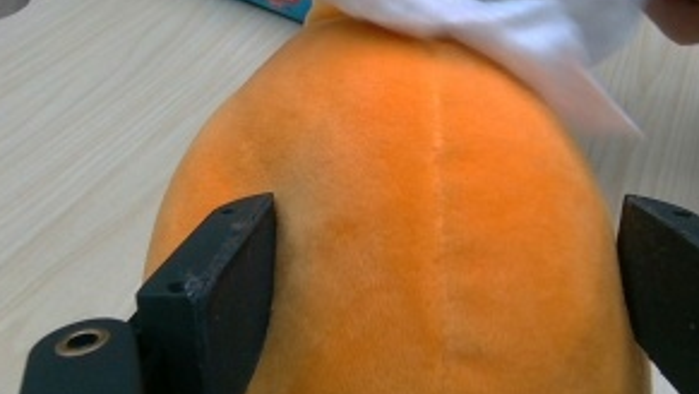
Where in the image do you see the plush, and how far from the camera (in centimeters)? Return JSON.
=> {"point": [421, 267], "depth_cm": 8}
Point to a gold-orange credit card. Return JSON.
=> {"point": null}
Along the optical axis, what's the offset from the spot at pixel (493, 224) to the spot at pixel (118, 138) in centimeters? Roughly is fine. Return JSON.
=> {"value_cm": 20}
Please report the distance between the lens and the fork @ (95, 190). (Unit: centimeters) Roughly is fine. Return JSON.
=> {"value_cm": null}
